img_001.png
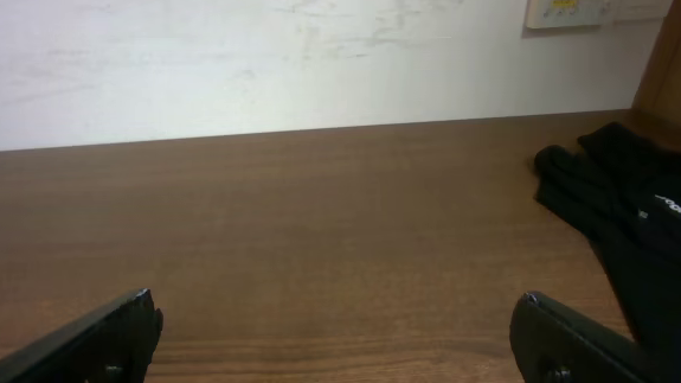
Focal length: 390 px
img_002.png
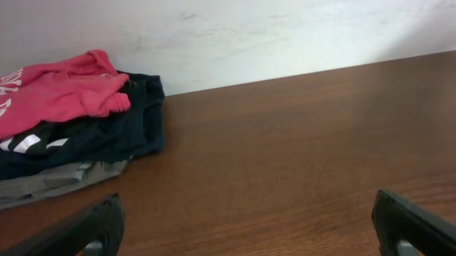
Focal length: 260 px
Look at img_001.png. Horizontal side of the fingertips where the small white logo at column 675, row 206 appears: right
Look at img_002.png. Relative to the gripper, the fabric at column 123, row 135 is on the left.
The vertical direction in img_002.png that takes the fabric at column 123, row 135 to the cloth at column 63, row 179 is down.
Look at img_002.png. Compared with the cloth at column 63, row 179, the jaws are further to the right in the image.
